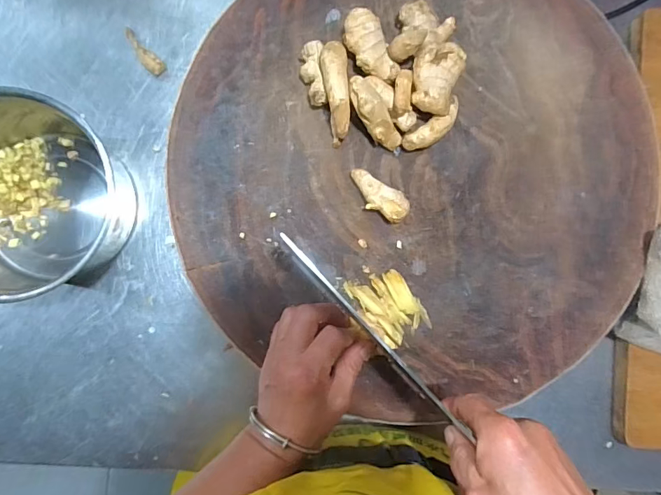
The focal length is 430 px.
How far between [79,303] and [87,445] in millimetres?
144

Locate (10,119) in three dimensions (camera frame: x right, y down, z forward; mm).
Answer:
(-327, -131, 446)

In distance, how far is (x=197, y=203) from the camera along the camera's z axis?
38.8 cm

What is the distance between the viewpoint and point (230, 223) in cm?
39.1

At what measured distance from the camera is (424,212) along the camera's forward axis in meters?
0.409

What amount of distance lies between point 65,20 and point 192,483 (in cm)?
47.9

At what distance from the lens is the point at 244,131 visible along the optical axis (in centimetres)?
39.5

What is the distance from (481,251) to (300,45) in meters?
0.259

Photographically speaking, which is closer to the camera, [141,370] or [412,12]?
[412,12]

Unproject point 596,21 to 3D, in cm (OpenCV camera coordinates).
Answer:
(26.4, -22.4, 41.6)

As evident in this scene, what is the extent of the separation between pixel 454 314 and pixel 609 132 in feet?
0.781

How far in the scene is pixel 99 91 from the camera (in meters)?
0.467

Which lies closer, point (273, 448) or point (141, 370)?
point (273, 448)

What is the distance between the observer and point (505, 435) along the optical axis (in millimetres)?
272

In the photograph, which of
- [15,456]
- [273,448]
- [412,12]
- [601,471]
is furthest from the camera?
[601,471]

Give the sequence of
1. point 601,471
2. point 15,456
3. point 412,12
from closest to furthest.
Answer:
1. point 412,12
2. point 15,456
3. point 601,471

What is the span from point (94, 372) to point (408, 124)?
40.2 cm

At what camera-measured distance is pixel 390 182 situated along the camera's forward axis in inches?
16.05

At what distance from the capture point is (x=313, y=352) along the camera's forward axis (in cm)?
33.7

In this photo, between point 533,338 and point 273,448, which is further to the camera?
point 533,338

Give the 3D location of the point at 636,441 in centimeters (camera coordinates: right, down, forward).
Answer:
(33.8, 21.4, 47.7)

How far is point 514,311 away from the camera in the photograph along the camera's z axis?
41.4 centimetres

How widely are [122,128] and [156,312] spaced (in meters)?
0.199
